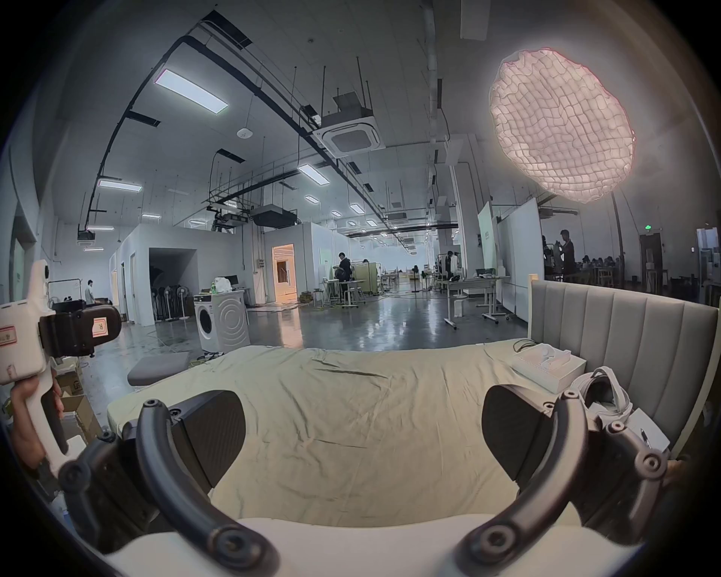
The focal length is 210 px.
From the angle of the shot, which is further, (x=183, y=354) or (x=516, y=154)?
(x=183, y=354)

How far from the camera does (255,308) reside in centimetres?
680.4

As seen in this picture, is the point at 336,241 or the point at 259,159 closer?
the point at 259,159

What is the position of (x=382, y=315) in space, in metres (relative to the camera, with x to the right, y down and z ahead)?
(0.482, 0.592, 4.740)

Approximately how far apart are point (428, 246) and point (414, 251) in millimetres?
511

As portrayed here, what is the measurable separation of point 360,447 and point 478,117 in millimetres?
6981

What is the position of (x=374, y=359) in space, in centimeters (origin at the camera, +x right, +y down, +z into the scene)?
(7.3, 37.9, 110.4)

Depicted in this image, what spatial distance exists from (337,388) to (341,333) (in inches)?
112.19

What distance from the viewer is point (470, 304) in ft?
15.528

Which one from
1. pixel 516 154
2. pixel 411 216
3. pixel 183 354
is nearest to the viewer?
pixel 516 154

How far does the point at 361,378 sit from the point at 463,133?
7.259 metres

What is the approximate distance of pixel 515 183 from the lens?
5481 millimetres

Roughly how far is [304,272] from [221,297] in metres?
5.095

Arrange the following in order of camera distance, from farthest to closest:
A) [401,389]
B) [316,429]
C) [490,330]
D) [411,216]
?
[411,216]
[490,330]
[401,389]
[316,429]

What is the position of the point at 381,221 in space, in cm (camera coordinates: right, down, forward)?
(75.7, -246.6, 751.7)

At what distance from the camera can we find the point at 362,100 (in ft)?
12.923

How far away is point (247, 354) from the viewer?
1.263 meters

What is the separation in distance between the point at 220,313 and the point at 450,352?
2.727 meters

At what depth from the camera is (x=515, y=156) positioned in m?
0.884

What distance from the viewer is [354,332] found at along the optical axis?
3624 millimetres

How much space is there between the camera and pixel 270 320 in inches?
197.08

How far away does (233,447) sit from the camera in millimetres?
65

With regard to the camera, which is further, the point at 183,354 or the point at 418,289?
the point at 418,289
